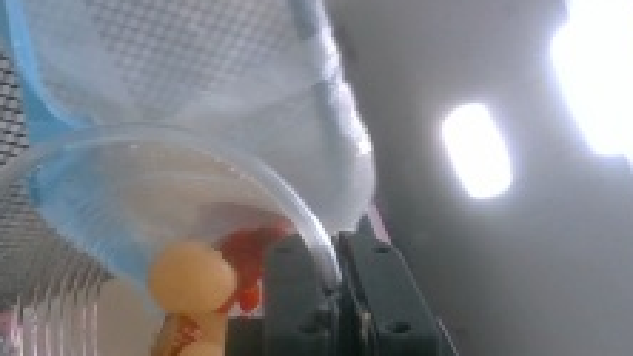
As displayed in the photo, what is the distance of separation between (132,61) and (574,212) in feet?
9.230

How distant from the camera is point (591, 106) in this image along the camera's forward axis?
8.526 feet

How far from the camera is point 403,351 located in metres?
0.074

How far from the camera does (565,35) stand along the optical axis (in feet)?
8.497

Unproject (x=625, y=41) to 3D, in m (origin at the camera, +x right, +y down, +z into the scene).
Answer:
(1.158, -0.507, 2.491)

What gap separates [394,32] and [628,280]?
57.98 inches

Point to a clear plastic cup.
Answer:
(75,314)

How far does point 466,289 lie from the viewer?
120.10 inches

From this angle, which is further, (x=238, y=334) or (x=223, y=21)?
(x=223, y=21)

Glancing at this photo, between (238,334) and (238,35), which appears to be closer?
(238,334)

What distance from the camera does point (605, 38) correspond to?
2515 millimetres

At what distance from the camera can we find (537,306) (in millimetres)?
2890

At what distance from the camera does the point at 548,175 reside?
9.013ft

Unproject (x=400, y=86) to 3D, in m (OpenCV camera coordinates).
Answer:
(0.386, -0.420, 3.007)

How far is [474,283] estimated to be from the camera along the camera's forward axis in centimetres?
302.5

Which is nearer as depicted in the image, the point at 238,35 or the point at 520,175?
the point at 238,35

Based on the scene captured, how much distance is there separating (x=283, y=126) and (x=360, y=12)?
9.614ft

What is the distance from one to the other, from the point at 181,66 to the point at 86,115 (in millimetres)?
26
